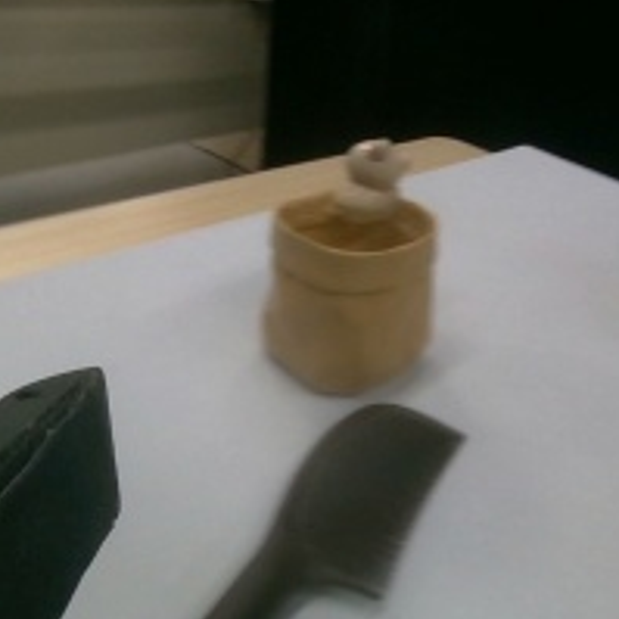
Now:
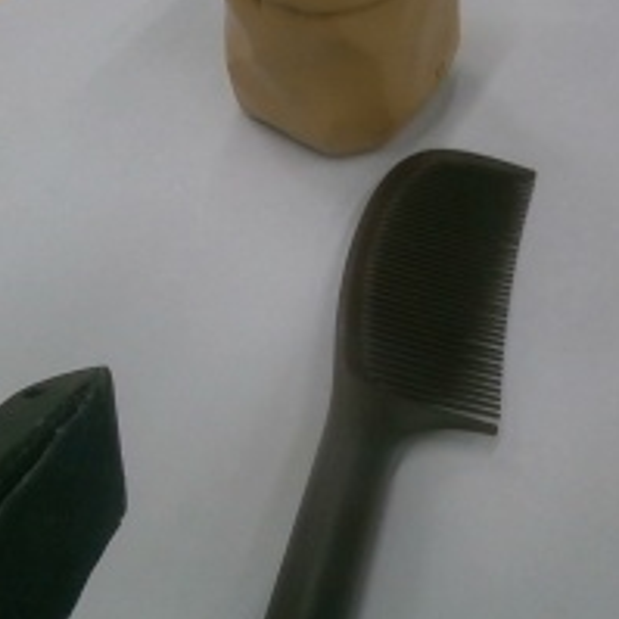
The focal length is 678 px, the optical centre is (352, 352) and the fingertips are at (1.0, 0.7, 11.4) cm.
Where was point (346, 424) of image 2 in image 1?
[267, 558]
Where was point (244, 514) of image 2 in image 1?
[164, 614]
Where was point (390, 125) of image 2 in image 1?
[364, 379]
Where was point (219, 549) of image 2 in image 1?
out of view
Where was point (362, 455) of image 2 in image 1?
[270, 583]
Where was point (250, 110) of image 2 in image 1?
[268, 350]
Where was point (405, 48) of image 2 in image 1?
[383, 327]
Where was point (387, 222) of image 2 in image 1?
[343, 442]
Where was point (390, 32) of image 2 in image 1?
[373, 314]
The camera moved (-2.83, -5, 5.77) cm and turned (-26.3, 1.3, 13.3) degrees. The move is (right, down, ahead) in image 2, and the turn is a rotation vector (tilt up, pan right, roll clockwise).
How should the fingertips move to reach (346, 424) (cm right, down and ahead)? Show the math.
Match in image 1: (267, 558)
Lens distortion: small
Without the rotation = (267, 558) rotated by (26.3, -1.3, -13.3) degrees = (267, 258)
Parallax in y = 258 − 424 = -166 px
Pixels from centre = 258 − 352 = -94 px
Depth = (focal length × move down − pixels from centre × move ahead) ÷ parallax = (678 × (-5) − (-94) × 5.77) ÷ (-166) = (-3390 − (-542.38)) ÷ (-166) = -2847.62 ÷ (-166) = 17.2 cm
Right of the camera = (x − centre x) × depth ÷ focal length = (346 − 352) × 17.2 ÷ 678 = -0.2 cm
Down from the camera = (y − centre y) × depth ÷ focal length = (424 − 352) × 17.2 ÷ 678 = 1.8 cm
Offset = (right, down, depth) − fingertips = (-0.2, 1.8, 17.2) − (1.0, 0.7, 11.4) = (-1.2, 1.1, 5.8) cm
Between the fingers? no
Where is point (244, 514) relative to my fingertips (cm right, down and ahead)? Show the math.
Match in image 1: (164, 614)
Lens distortion: small
Without the rotation = (164, 614) rotated by (26.3, -1.3, -13.3) degrees = (188, 329)
Parallax in y = 329 − 514 = -185 px
Pixels from centre = 329 − 352 = -23 px
Depth = (focal length × move down − pixels from centre × move ahead) ÷ parallax = (678 × (-5) − (-23) × 5.77) ÷ (-185) = (-3390 − (-132.71)) ÷ (-185) = -3257.29 ÷ (-185) = 17.6 cm
Right of the camera = (x − centre x) × depth ÷ focal length = (244 − 352) × 17.6 ÷ 678 = -2.8 cm
Down from the camera = (y − centre y) × depth ÷ focal length = (514 − 352) × 17.6 ÷ 678 = 4.2 cm
Offset = (right, down, depth) − fingertips = (-2.8, 4.2, 17.6) − (1.0, 0.7, 11.4) = (-3.8, 3.5, 6.2) cm
Between the fingers? no
